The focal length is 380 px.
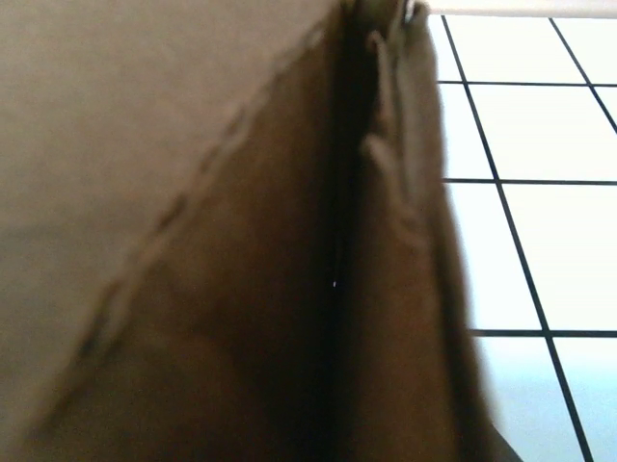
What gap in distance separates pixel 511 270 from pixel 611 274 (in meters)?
0.06

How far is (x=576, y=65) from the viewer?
311 mm

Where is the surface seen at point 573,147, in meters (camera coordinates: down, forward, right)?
(-0.061, 0.262, 0.184)

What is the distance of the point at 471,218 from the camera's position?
229mm

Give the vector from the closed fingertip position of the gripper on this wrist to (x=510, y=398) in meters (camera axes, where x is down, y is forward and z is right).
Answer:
(0.042, 0.083, 0.092)

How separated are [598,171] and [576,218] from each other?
47 millimetres

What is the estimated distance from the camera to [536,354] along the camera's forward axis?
0.613ft

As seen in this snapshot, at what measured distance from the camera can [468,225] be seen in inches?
8.91

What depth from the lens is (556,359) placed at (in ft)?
0.61

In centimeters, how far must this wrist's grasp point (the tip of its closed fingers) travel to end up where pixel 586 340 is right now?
17.1

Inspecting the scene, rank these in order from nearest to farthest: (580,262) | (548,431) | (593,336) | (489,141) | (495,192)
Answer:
(548,431) < (593,336) < (580,262) < (495,192) < (489,141)

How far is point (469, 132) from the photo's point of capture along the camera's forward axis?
26.8cm

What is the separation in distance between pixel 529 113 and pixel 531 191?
0.08m

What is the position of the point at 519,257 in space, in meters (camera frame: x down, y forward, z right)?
(0.013, 0.216, 0.120)

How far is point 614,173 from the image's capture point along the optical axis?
0.25 m

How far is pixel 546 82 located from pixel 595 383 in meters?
0.23

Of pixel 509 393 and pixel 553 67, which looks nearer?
pixel 509 393

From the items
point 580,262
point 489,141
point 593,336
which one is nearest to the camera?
point 593,336

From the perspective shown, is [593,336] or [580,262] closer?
[593,336]

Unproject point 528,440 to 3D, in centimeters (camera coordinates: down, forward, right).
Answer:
(9.1, 16.7, 9.8)

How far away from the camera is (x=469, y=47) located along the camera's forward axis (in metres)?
0.32

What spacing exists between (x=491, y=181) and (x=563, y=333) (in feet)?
0.33

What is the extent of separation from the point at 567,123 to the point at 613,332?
0.518 feet

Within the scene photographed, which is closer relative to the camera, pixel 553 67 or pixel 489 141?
pixel 489 141

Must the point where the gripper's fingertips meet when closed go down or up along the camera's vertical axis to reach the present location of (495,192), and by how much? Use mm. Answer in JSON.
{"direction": "up", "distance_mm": 61}

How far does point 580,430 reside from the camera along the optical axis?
0.17 metres
